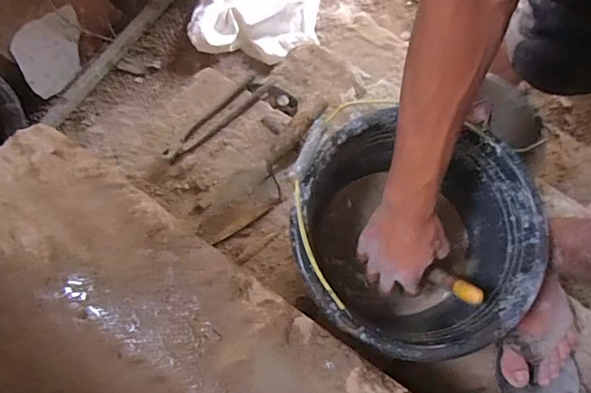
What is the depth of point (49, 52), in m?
1.514
